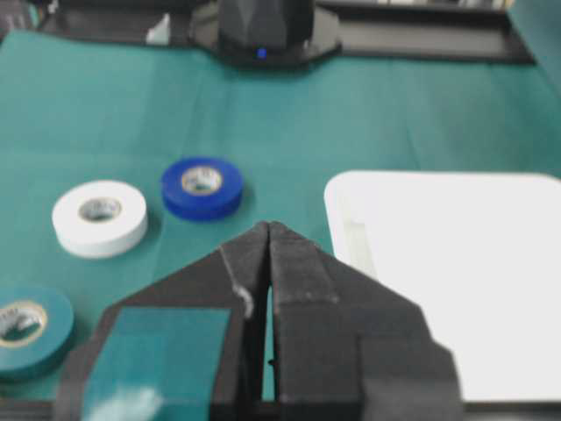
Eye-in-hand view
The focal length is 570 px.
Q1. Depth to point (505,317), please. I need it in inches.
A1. 17.0 inches

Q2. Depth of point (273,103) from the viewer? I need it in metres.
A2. 0.656 metres

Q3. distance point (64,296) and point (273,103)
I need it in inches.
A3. 13.6 inches

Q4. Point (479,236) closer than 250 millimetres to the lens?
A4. no

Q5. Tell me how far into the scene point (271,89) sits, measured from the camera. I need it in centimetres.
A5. 68.0 centimetres

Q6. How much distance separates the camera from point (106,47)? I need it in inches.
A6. 29.1 inches

